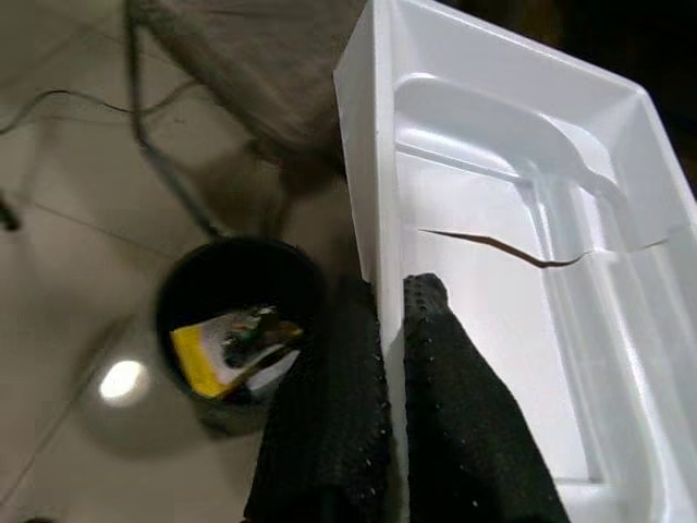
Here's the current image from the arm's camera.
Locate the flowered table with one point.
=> This photo doesn't show any flowered table.
I want to know how far the white foam tray at (523,251) is from the camera.
=> 152 mm
